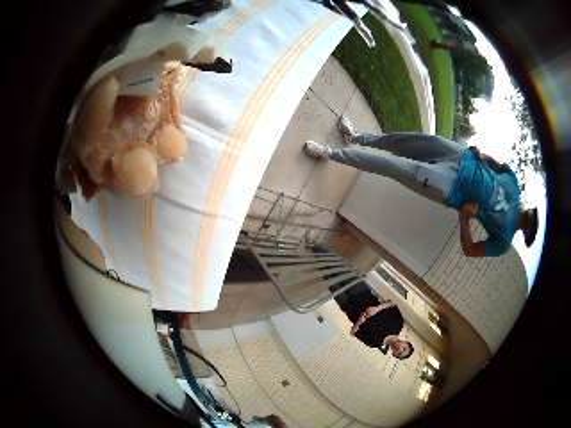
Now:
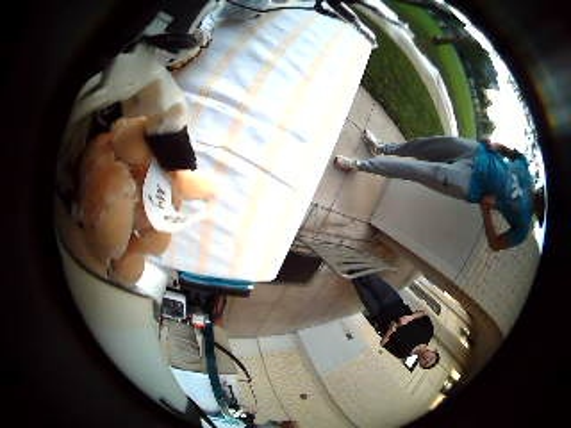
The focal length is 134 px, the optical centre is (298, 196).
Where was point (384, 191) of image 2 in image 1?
[355, 182]
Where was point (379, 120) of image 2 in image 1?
[357, 107]
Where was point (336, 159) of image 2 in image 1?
[306, 145]
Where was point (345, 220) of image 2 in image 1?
[312, 210]
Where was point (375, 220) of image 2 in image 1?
[344, 210]
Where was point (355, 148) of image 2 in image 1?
[329, 135]
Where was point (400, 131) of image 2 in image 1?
[378, 121]
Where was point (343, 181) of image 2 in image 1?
[313, 169]
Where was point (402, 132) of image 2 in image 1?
[379, 123]
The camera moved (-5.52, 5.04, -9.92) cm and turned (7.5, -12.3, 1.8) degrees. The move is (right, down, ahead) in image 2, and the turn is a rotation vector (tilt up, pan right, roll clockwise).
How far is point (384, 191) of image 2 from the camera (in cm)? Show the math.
Match in image 1: (355, 182)
Lens distortion: too large to triangulate
Depth ≈ 145.7 cm
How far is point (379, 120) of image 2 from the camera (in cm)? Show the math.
Match in image 1: (357, 107)
Lens distortion: too large to triangulate
Depth ≈ 113.8 cm
